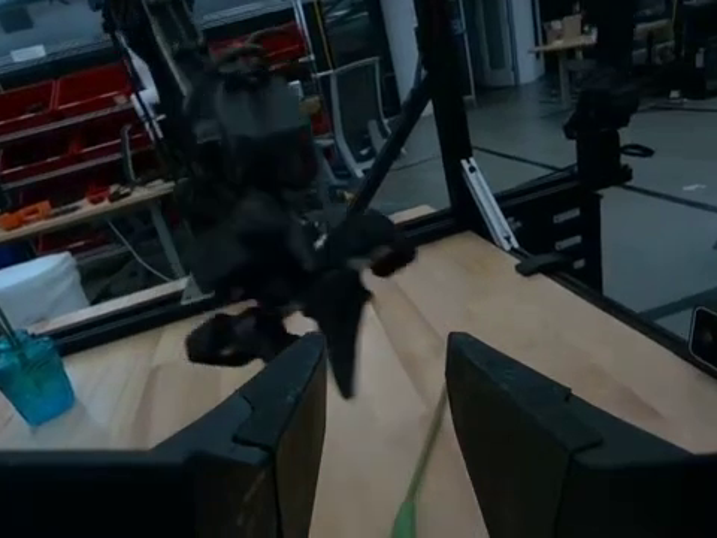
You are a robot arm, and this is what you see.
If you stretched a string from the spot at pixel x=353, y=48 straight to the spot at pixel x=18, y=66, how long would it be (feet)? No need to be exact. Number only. 9
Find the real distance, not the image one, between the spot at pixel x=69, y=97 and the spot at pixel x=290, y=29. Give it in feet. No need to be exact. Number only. 6
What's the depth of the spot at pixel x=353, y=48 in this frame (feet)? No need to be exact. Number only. 15
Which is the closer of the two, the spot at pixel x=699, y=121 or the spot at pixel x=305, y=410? spot at pixel x=305, y=410
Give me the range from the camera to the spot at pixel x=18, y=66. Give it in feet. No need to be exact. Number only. 12
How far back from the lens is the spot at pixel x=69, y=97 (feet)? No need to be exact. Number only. 11
